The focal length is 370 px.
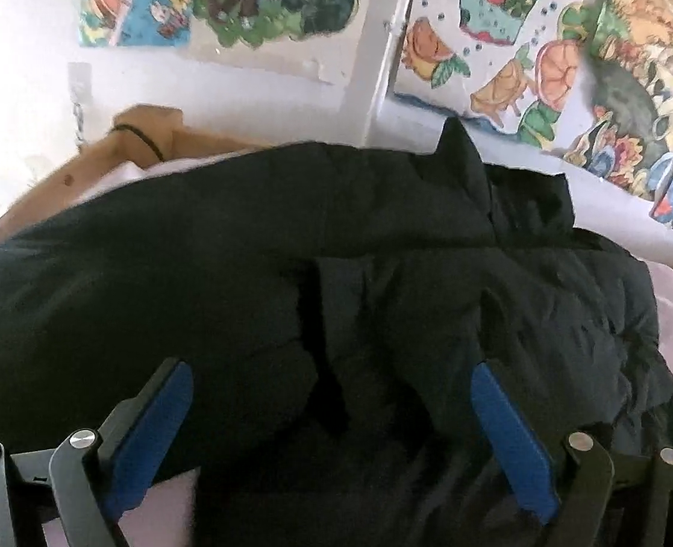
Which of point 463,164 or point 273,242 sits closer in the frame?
point 273,242

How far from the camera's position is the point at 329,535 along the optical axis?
146 mm

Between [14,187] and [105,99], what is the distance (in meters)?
0.48

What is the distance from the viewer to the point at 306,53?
0.44 m

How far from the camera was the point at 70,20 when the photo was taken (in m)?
0.41

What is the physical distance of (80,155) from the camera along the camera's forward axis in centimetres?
38.2

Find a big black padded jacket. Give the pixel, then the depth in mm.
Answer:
(217, 286), 190 mm

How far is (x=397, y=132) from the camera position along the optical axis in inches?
19.72

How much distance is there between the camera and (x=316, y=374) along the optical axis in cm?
19.8

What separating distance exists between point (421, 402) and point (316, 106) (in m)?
0.43

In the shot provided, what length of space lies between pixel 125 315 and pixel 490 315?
23.0 cm

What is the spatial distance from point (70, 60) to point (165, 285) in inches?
24.76

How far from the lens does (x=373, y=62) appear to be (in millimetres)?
438

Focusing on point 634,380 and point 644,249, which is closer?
point 634,380

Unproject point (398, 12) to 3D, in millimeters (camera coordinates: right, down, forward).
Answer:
(82, -334, 385)

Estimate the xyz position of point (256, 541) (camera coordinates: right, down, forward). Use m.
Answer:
(-0.036, 0.124, 0.134)

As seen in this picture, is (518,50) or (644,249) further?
(644,249)

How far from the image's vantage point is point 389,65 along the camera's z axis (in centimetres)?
43.6
